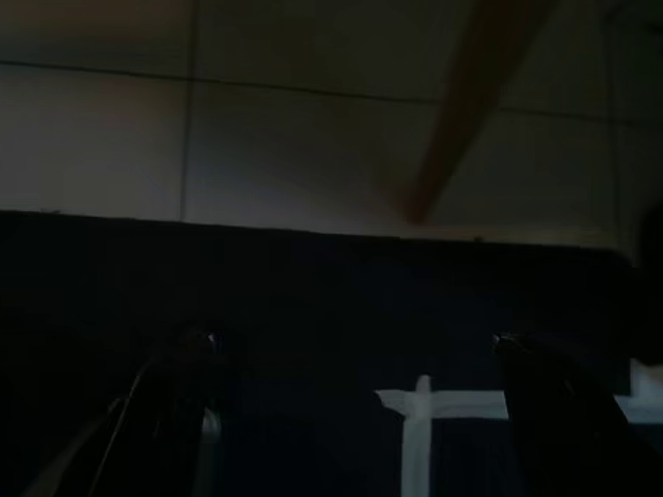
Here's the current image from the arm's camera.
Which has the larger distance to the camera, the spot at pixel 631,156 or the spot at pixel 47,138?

The spot at pixel 631,156 is the more distant one.

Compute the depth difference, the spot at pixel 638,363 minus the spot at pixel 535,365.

It's 20.9 inches farther away.

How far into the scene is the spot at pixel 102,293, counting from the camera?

I'd estimate 20.7 inches.

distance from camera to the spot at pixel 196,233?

The camera is 21.7 inches from the spot at pixel 196,233.

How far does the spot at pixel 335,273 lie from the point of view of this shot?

Estimated at 22.5 inches.

